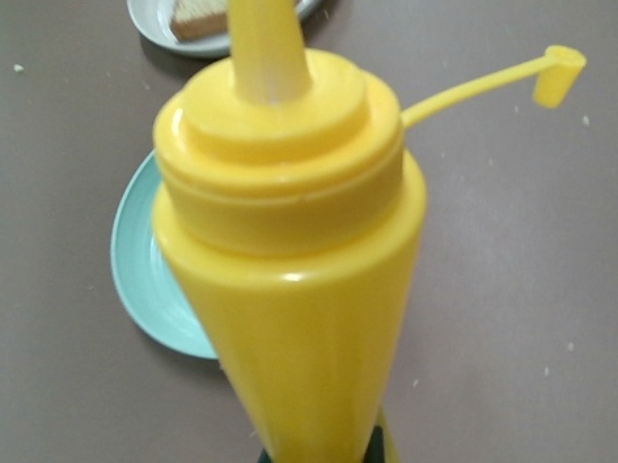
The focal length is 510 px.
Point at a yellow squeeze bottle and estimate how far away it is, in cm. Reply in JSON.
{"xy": [288, 205], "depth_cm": 6.1}
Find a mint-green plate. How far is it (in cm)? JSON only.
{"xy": [148, 291], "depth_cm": 33.7}
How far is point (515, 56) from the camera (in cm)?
36.8
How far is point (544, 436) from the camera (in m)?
0.268
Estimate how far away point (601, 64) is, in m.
0.350
